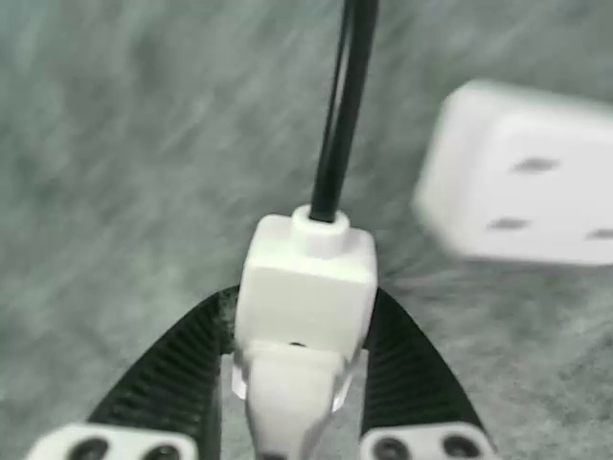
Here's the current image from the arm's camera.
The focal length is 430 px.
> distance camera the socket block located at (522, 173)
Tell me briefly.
It's roughly 7.4 centimeters from the lens.
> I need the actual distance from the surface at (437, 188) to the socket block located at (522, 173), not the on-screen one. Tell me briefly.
approx 1.7 centimeters
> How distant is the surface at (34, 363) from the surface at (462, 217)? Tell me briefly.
approx 13.3 centimeters
